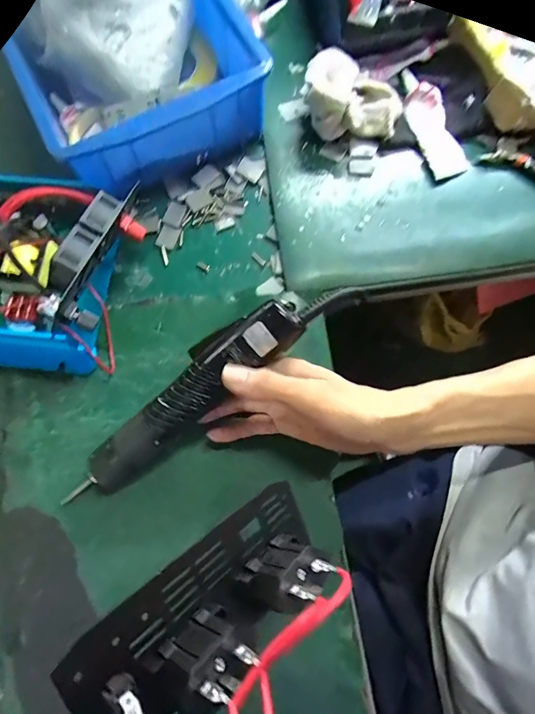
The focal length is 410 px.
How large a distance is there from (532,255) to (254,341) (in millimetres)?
291

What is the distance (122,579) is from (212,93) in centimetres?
40.0

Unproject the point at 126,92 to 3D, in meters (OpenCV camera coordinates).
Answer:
(-0.128, -0.240, 0.373)

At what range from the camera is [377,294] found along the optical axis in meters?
0.400

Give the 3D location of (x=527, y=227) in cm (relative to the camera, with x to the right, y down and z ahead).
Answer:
(23.6, -11.7, 37.3)

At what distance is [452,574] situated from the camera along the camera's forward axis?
38.3 centimetres

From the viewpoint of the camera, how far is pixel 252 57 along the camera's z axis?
35.1 centimetres

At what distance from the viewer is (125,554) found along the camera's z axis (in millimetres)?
332

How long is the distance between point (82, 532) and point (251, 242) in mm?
294

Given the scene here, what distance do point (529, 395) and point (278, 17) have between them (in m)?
0.451

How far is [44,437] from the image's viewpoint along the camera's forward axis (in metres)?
0.352

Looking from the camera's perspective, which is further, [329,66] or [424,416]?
[329,66]

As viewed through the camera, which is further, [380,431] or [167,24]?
[167,24]

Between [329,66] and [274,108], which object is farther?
[274,108]

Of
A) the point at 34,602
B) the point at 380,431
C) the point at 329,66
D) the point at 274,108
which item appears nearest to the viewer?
the point at 380,431

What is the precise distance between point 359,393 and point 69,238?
9.33 inches

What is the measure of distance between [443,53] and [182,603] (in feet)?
1.883

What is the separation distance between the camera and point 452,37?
1.352 ft

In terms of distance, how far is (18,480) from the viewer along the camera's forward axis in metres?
0.345

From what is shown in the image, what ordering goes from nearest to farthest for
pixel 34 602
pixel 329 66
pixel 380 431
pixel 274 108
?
pixel 380 431 < pixel 34 602 < pixel 329 66 < pixel 274 108

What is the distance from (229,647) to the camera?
0.179 meters

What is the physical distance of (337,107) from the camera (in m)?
0.371

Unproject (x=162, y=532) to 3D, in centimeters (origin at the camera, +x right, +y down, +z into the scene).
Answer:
(-8.6, 14.5, 33.9)
